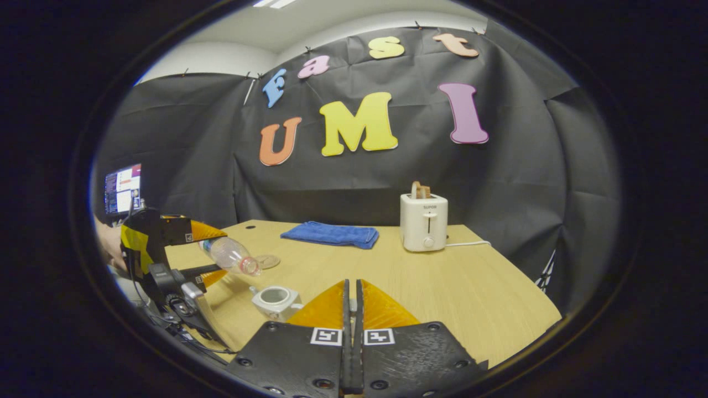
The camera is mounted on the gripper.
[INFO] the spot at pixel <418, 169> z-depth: 0.619 meters
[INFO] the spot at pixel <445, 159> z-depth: 0.565 meters
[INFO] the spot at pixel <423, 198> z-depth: 0.506 meters
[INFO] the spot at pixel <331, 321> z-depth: 0.078 meters
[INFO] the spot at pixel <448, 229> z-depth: 0.606 meters
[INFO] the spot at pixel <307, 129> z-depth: 0.819 meters
